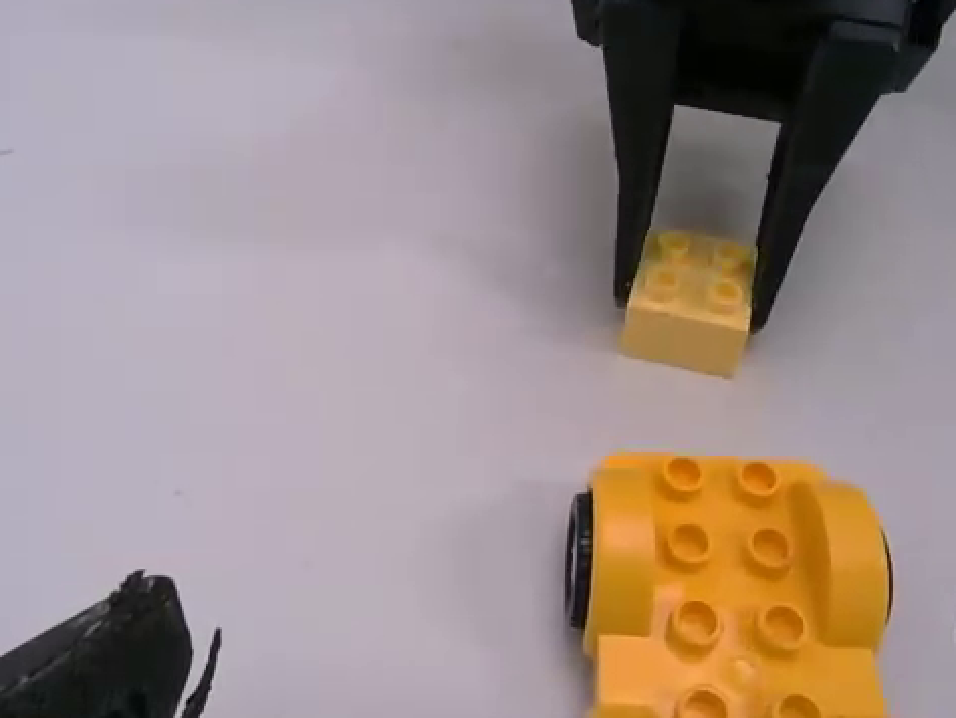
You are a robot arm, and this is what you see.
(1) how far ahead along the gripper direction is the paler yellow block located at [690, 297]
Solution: 4.9 inches
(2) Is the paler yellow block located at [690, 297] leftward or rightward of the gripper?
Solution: Right
